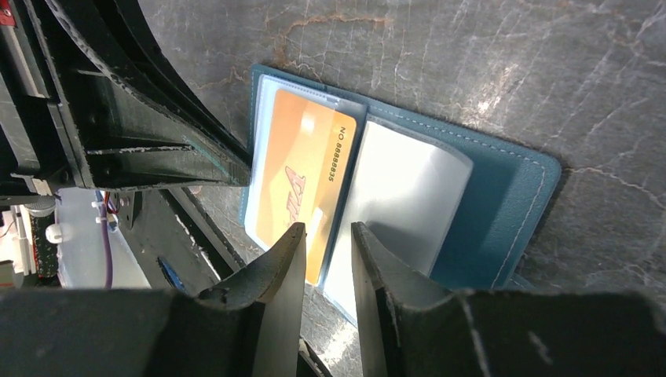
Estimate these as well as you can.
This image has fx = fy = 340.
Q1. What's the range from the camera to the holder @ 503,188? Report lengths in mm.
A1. about 116 mm

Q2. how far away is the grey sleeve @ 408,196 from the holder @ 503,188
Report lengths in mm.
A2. about 34 mm

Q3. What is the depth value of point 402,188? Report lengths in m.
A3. about 0.136 m

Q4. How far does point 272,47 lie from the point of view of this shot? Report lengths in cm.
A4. about 18.5 cm

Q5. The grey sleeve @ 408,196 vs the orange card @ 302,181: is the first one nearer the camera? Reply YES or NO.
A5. YES

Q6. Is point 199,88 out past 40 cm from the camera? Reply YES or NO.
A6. NO

